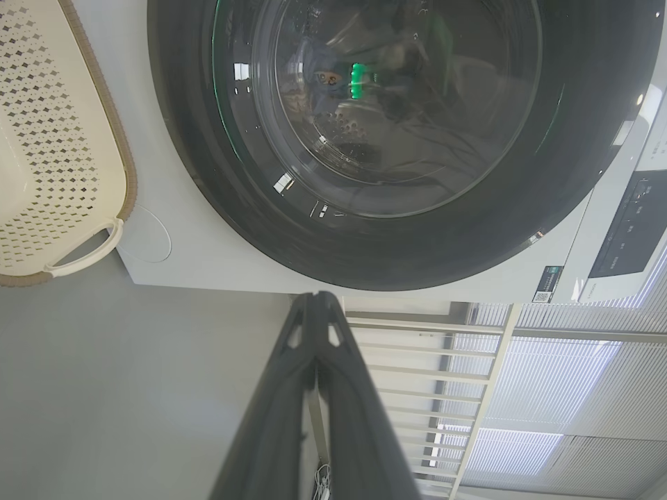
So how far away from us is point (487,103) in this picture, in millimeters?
351 millimeters

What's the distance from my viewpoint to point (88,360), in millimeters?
498 millimeters

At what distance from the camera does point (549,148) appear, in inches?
13.2 inches

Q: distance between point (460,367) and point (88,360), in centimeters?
164.0 centimeters

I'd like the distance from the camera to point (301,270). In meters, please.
0.430 meters

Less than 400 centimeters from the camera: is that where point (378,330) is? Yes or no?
Yes

